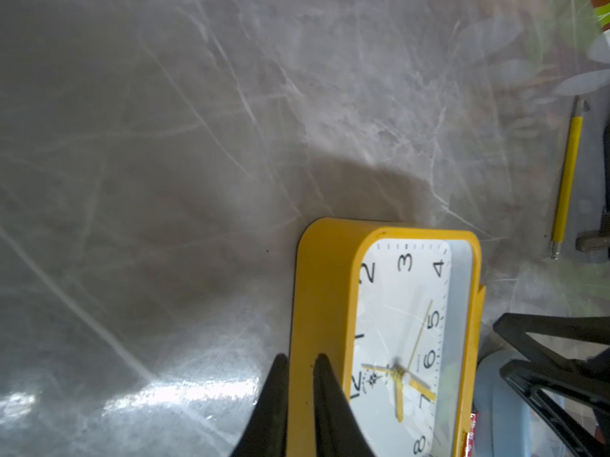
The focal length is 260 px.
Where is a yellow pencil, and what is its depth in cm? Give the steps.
Position in the image: (577, 122)
Edge pixels: (554, 259), (580, 98)
Size in the image = sqrt((580 - 554)**2 + (259 - 98)**2) = 163 px
Physical size ~ 18.2 cm
Depth = focal length * physical size / size in the image = 260 * 18.2 / 163 = 29.0 cm
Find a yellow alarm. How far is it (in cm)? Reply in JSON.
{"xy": [389, 292], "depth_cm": 12.9}
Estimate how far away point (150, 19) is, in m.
0.095
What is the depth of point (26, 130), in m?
0.082
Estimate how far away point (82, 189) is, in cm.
8.9
